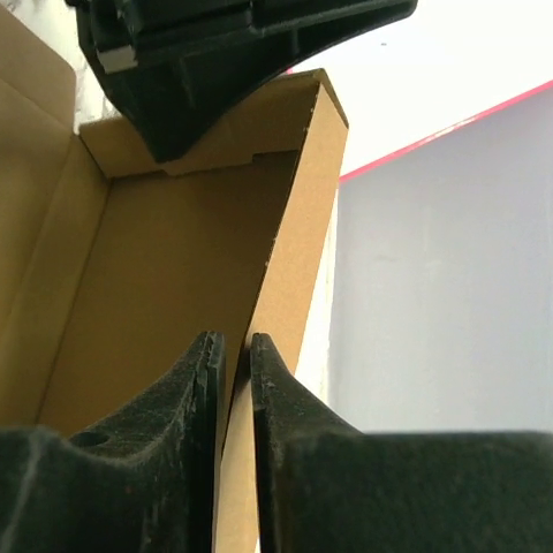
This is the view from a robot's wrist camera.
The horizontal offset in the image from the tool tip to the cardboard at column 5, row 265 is 103 mm left.
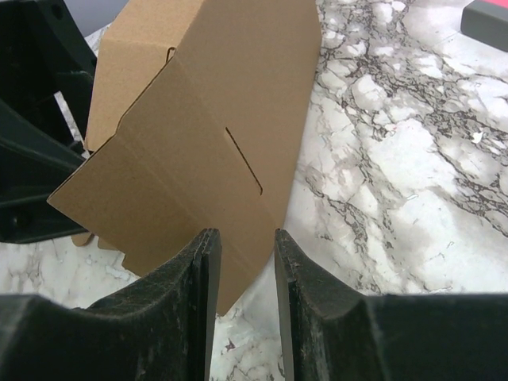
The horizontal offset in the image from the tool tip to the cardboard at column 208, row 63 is 14 mm left.
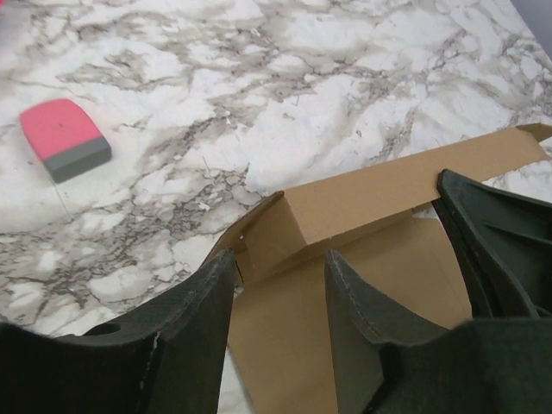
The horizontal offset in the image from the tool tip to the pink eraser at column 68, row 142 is 150 mm left.
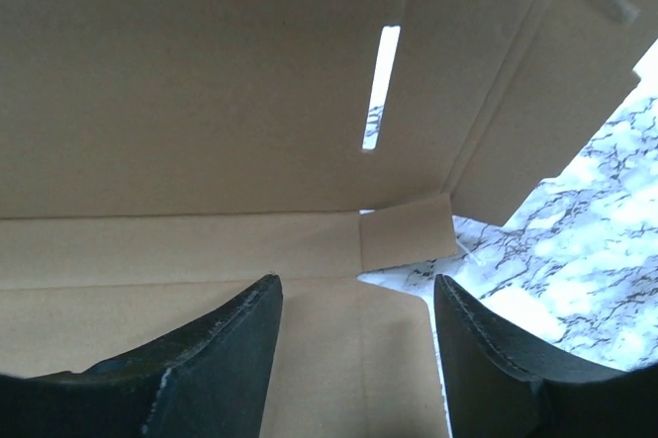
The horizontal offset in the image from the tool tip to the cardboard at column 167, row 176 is 63 mm left.
